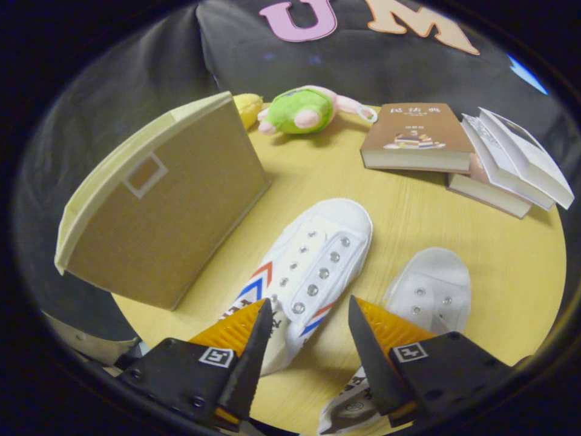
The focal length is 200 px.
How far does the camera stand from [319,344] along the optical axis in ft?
0.523

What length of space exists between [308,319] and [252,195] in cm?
21.3

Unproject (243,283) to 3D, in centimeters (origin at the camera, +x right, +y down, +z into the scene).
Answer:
(-5.7, 8.7, 22.0)

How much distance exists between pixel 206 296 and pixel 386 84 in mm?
783

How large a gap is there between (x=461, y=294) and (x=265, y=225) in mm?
245

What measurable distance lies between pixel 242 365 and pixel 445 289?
0.545 ft

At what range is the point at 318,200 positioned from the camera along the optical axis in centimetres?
27.0

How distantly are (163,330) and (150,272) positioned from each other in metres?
0.127

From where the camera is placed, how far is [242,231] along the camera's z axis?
0.268 m

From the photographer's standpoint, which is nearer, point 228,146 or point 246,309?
point 246,309

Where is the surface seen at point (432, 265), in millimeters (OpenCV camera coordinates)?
(126, 48, 140)

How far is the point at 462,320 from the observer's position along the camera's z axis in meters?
0.095

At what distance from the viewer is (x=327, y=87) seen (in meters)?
0.561

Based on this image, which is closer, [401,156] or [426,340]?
[426,340]

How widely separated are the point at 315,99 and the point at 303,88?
1.89 inches

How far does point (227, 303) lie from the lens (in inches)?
8.26

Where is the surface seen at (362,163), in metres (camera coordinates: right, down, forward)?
(0.114, -0.103, 0.296)

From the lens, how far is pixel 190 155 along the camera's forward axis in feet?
0.593

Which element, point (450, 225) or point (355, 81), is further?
point (355, 81)

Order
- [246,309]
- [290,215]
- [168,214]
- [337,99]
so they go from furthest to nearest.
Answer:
[337,99] → [290,215] → [168,214] → [246,309]

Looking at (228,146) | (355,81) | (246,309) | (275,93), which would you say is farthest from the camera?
(275,93)

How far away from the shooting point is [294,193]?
0.288m

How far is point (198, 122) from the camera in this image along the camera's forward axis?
0.169 metres
